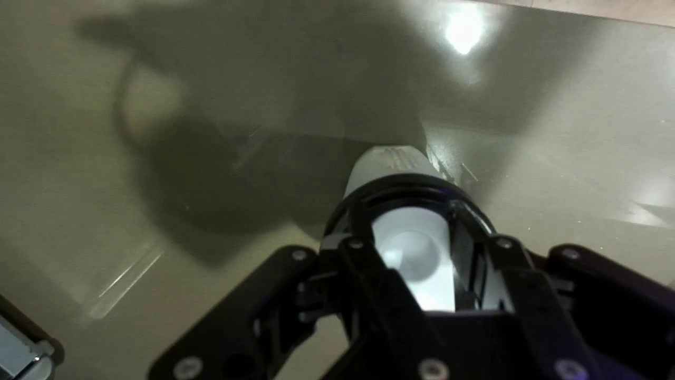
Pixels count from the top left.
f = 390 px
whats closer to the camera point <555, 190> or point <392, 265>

point <392, 265>

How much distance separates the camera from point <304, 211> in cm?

34.9

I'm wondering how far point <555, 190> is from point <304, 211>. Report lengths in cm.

21.6

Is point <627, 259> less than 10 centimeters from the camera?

No

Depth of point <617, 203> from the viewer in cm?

32.8

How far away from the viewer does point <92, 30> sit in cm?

30.4

